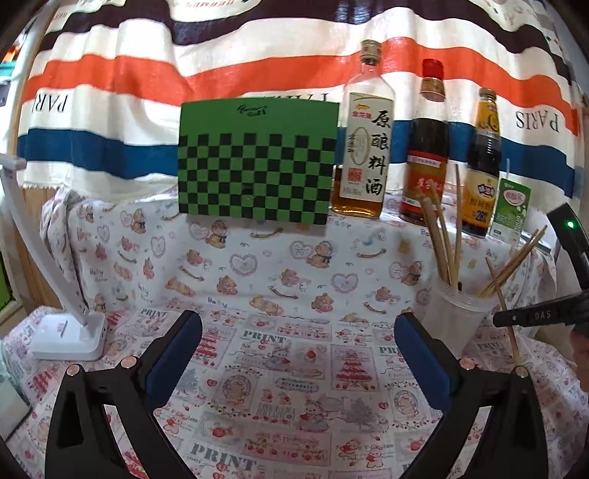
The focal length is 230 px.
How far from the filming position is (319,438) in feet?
0.47

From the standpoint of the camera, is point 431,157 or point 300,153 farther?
point 431,157

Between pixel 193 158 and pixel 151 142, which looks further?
pixel 151 142

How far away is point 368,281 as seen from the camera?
0.29 meters

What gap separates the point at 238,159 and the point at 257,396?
23.8cm

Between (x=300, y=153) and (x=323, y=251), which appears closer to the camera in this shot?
(x=300, y=153)

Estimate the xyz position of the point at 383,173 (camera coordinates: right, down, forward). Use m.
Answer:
(0.113, -0.085, 0.272)

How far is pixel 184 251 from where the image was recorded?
28.7 centimetres

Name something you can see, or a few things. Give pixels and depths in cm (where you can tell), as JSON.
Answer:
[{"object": "striped sheet", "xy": [146, 77], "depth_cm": 21.9}, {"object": "table", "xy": [282, 372], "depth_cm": 21.8}, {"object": "green drink carton", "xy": [511, 209]}, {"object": "green checkered board", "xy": [256, 164], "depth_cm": 22.7}]

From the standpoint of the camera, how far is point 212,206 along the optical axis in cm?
24.7

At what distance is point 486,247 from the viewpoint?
263 millimetres

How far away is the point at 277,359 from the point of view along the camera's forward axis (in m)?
0.24

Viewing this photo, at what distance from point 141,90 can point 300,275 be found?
352 millimetres

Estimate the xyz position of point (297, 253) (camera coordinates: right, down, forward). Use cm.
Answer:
(0.4, 1.7, 28.2)

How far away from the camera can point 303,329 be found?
0.29m

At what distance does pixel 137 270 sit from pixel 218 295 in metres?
0.15

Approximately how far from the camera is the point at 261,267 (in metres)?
0.29

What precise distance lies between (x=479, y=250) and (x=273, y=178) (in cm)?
30.8
